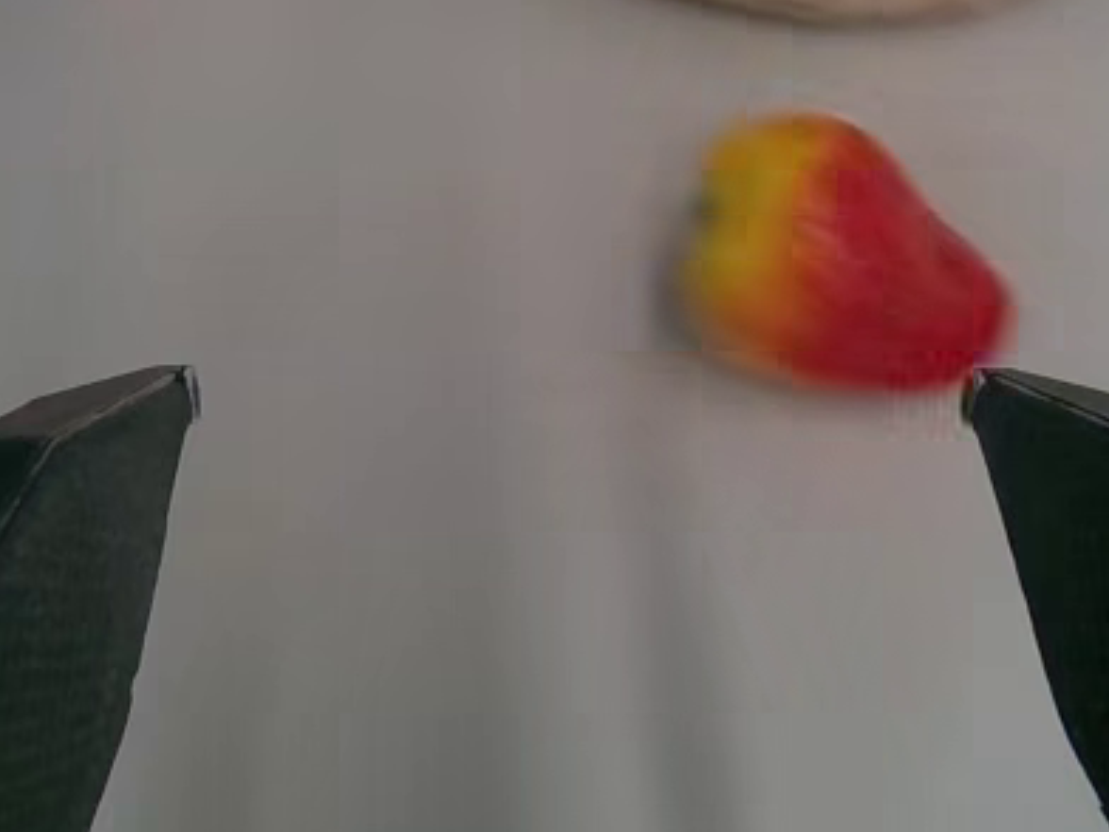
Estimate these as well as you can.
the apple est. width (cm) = 6.1
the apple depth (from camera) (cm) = 19.7
